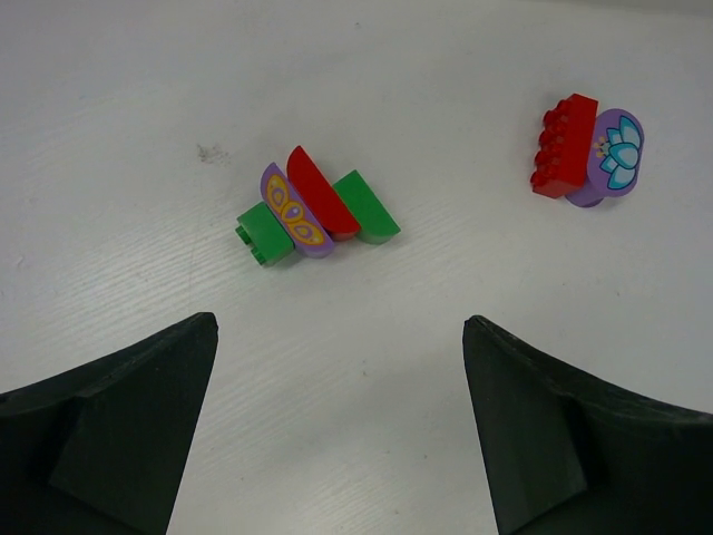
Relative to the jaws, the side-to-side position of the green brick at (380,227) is 1 inch to the right.
